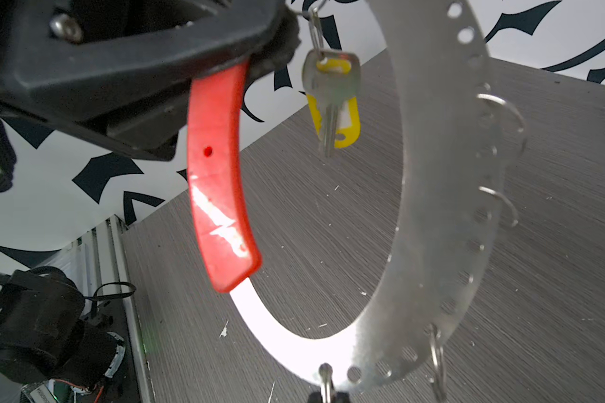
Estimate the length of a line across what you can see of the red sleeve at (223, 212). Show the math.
Physical span ≈ 6.4 cm
Endpoints: (214, 73), (229, 291)
Span in pixels = √((229 − 214)² + (291 − 73)²) = 219 px
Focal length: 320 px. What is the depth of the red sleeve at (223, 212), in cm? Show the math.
Distance from the camera = focal length × physical span ÷ span in pixels = 320 × 6.4 ÷ 219 = 9.4 cm
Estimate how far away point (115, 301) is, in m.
0.472
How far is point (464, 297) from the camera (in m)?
0.085
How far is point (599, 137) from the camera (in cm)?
40.4
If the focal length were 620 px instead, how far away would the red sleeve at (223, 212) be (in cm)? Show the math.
Distance from the camera = focal length × physical span ÷ span in pixels = 620 × 6.4 ÷ 219 = 18.1 cm
